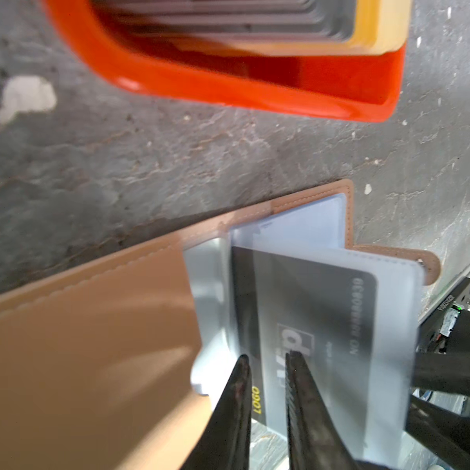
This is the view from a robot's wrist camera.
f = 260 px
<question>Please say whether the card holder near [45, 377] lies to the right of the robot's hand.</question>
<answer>no</answer>
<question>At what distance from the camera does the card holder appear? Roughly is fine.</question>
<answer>roughly 7 cm</answer>
